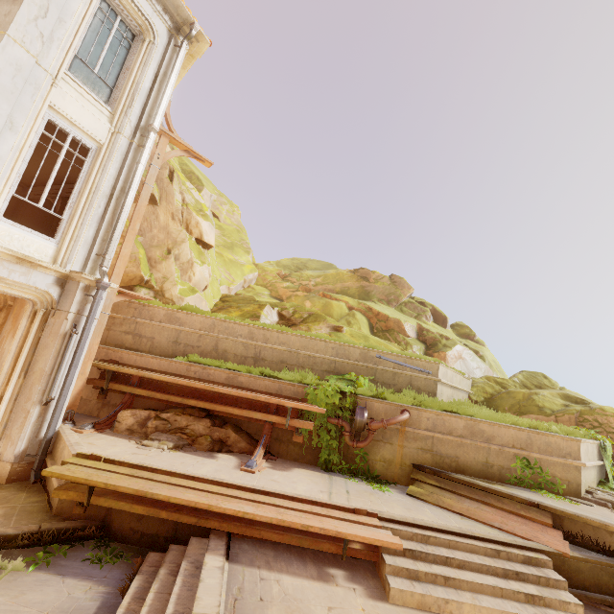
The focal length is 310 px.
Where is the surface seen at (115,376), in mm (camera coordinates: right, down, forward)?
(-5538, 2013, 8883)

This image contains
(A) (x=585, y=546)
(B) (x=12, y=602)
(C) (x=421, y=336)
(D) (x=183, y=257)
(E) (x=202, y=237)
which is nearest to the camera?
(B) (x=12, y=602)

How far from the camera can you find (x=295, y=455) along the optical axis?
26.5ft

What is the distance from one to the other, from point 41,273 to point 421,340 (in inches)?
694

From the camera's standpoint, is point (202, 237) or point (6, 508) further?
point (202, 237)

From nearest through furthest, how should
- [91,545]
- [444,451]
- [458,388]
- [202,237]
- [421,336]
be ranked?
1. [91,545]
2. [444,451]
3. [458,388]
4. [202,237]
5. [421,336]

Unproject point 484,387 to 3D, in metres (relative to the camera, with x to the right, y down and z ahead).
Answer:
(8.10, 3.67, 14.05)

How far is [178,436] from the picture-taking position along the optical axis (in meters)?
7.49

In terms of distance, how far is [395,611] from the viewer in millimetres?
4156

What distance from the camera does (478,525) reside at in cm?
600

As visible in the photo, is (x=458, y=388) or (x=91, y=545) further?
(x=458, y=388)

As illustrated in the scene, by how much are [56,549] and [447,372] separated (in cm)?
1118

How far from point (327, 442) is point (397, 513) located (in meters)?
2.47

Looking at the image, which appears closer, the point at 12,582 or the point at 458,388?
the point at 12,582

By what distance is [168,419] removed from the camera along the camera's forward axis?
7898 mm

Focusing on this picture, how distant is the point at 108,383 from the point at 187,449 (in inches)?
126

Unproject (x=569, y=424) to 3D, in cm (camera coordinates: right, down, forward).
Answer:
(937, 420, 1096)

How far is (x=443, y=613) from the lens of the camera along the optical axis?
14.1 feet

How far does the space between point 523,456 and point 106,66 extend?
14.7 meters

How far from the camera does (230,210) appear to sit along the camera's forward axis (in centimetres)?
2308

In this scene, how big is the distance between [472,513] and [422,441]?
1845 mm

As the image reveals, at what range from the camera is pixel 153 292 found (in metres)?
12.3

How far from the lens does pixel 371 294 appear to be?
21.9 metres
